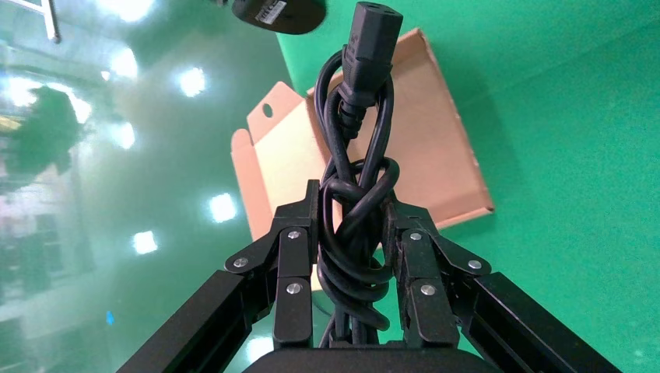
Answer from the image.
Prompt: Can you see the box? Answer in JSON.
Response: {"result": true}

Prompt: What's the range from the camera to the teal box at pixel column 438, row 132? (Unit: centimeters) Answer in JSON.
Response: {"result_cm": null}

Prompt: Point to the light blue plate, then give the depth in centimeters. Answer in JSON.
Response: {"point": null, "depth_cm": null}

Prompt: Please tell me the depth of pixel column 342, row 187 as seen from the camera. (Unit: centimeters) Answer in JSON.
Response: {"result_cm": 15.3}

